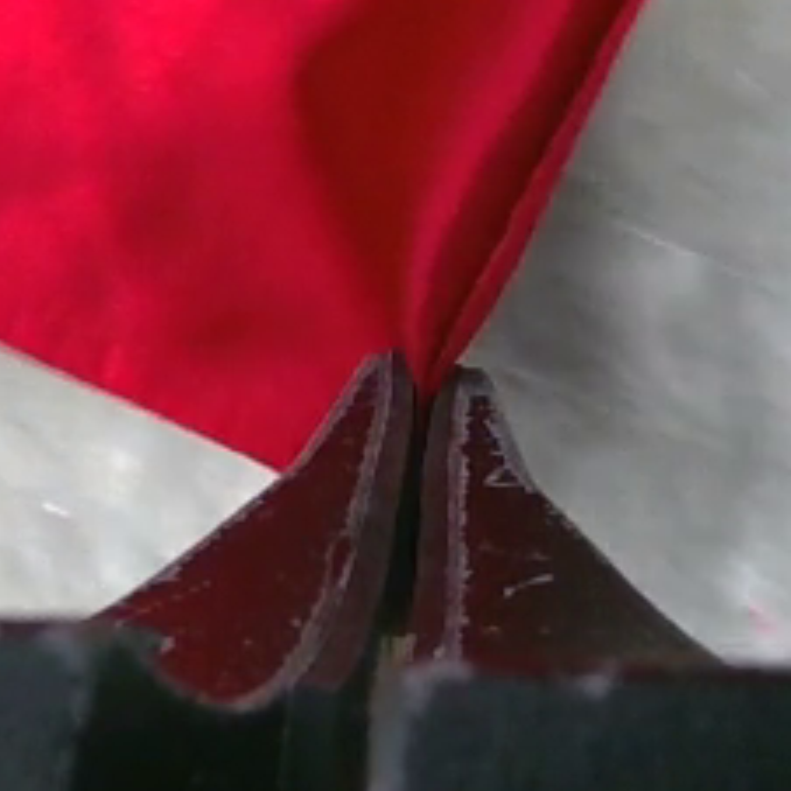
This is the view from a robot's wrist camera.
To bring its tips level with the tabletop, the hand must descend four centimetres.
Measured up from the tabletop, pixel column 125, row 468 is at zero centimetres.
